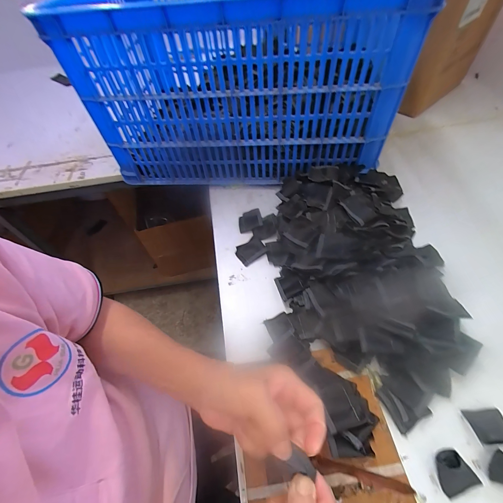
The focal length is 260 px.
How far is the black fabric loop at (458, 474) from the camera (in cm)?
28.7
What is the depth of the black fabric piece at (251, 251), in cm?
48.4
